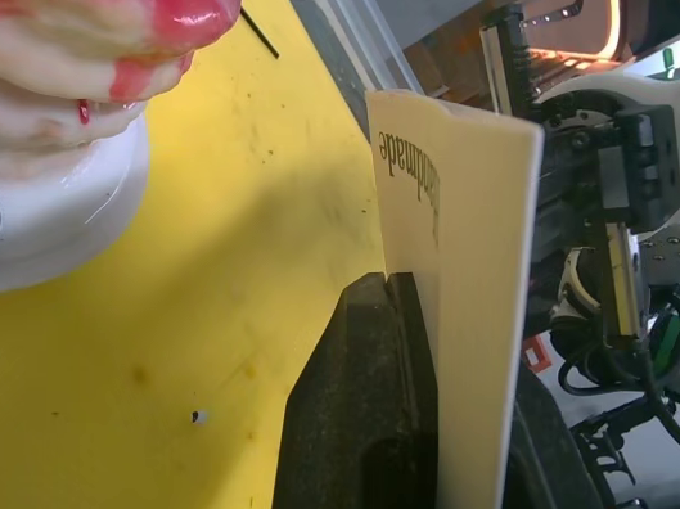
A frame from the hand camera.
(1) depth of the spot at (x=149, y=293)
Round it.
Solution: 6 inches
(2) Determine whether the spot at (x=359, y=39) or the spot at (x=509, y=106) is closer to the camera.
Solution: The spot at (x=509, y=106)
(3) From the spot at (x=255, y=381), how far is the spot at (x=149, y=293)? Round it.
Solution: 2 inches
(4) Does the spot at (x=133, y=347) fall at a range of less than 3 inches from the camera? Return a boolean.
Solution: False
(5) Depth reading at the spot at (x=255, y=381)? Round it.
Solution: 7 inches
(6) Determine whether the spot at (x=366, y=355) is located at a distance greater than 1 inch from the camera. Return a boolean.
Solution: True
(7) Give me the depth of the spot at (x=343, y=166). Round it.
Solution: 14 inches
